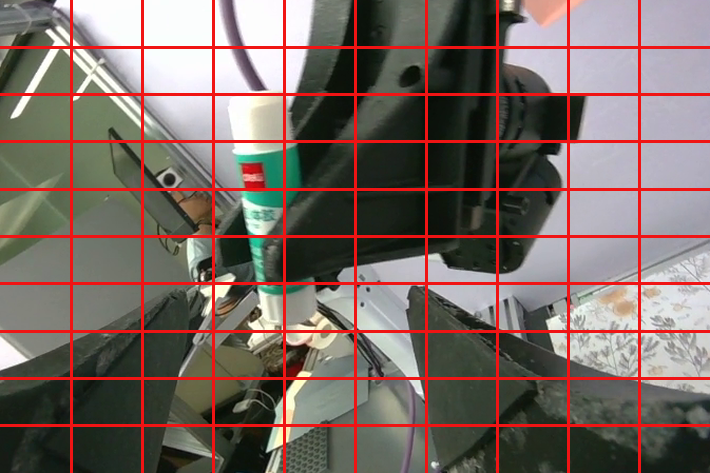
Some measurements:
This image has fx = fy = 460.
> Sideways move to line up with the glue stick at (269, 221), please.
0.9 cm left.
